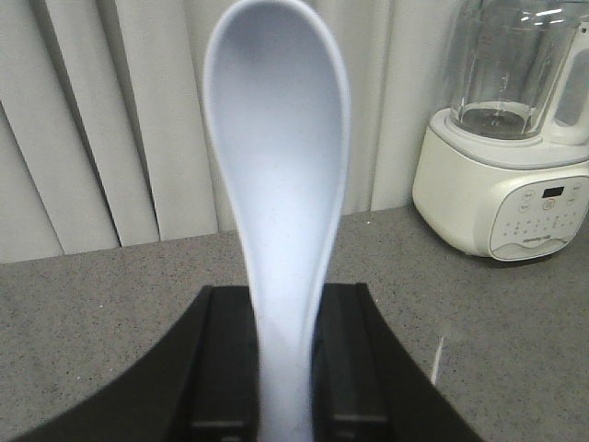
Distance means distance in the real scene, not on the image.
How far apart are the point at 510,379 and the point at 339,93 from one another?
53.0 centimetres

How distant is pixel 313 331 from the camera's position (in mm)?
96

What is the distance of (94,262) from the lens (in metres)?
0.678

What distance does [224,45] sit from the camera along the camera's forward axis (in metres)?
0.101

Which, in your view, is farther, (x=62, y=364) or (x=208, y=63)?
(x=62, y=364)

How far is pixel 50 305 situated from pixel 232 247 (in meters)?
0.259

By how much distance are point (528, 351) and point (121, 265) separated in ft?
1.813

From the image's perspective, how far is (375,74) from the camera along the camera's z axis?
26.70 inches

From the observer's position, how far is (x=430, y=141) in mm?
679

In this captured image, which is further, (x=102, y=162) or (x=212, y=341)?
(x=102, y=162)

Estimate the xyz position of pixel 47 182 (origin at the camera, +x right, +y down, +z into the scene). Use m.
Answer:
(-0.322, -0.027, 0.618)

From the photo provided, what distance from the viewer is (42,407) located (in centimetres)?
49.1

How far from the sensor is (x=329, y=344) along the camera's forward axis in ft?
0.288

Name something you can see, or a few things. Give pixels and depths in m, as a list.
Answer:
- spoon (276, 174): 0.107 m

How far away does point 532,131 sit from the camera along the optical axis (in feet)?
2.042

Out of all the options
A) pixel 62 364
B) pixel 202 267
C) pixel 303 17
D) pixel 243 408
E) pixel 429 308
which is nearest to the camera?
pixel 243 408

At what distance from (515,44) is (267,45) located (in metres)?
0.557

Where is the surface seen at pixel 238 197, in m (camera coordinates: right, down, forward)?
(-0.011, -0.001, 0.105)
